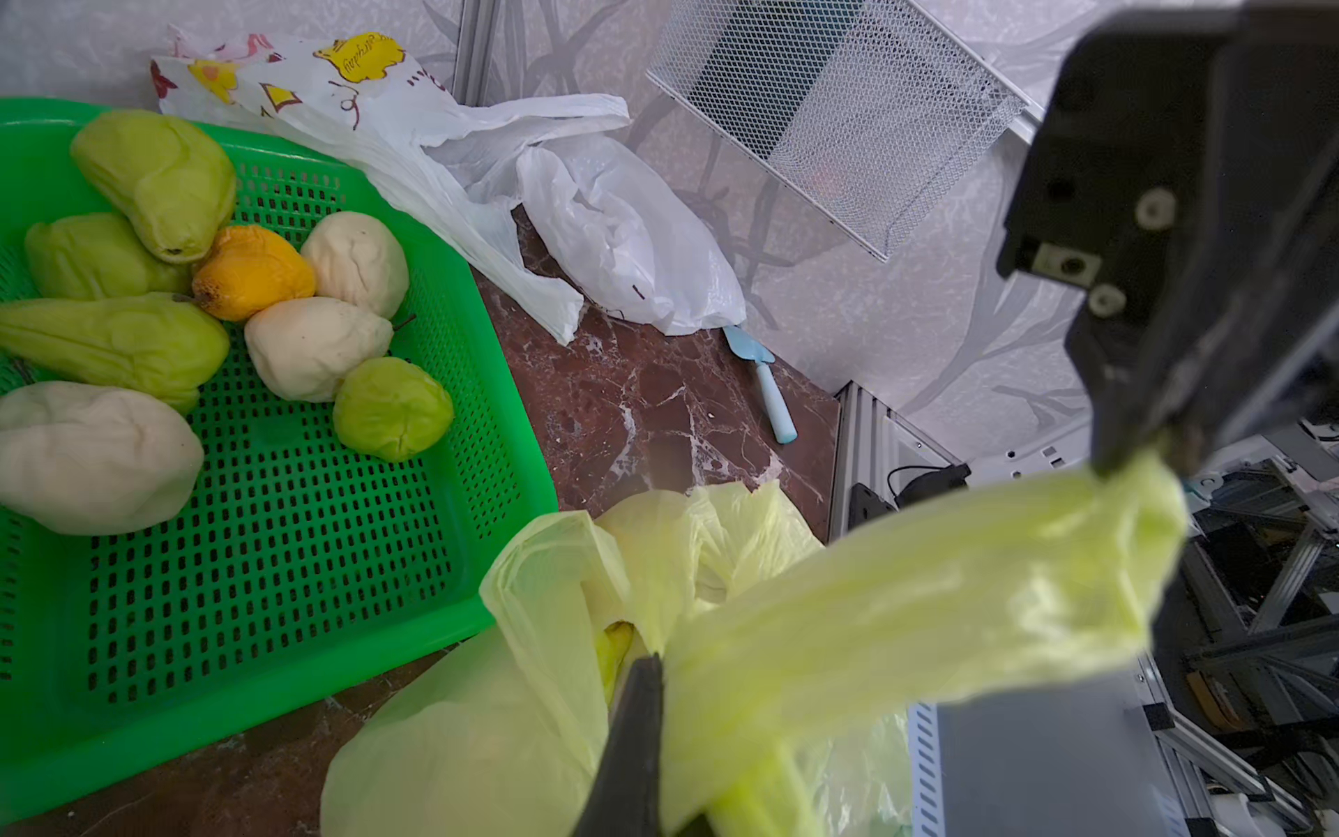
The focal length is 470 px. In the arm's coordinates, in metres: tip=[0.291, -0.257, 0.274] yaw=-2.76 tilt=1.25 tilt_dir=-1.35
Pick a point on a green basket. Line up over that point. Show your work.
Green basket: at (254, 651)
Spot straight below the gripper: (472, 807)
Gap right in the image: about -0.137 m
Gap up in the image: about 0.061 m
Image right, in the arm's axes = (cos(yaw), sin(yaw)) = (cos(-2.76), sin(-2.76)) = (-0.928, -0.372)
Image up, in the arm's axes = (-sin(yaw), cos(yaw)) = (0.372, -0.928)
Move = gap right * image right + gap up * image up = -0.137 * (-0.928, -0.372) + 0.061 * (0.372, -0.928) = (0.150, -0.006) m
Target = tip + move = (0.291, -0.257) + (0.150, -0.006) = (0.441, -0.263) m
Length of the move = sqrt(0.150^2 + (-0.006)^2) = 0.150 m
Lined up to begin with (within 0.02 m)? 0.150 >= 0.02, so no
